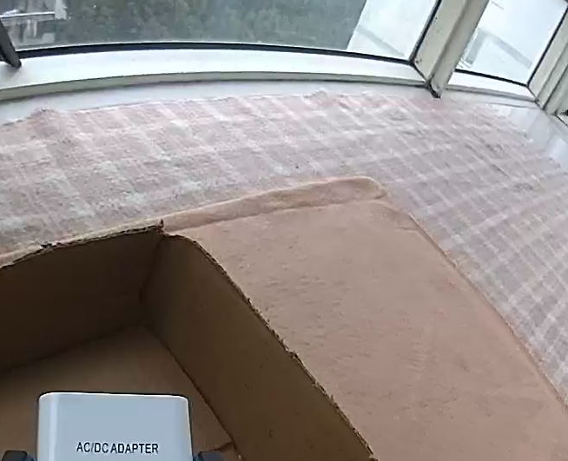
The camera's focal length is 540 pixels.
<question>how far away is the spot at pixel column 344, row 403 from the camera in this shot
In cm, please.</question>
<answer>The camera is 28.7 cm from the spot at pixel column 344, row 403.</answer>
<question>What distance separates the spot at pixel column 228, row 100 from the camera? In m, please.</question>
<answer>The spot at pixel column 228, row 100 sits about 0.522 m away.</answer>
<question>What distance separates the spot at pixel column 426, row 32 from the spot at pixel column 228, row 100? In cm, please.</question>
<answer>~48.4 cm</answer>
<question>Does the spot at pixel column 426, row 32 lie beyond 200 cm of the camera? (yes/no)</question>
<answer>no</answer>
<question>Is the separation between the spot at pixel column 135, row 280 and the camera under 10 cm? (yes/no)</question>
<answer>no</answer>
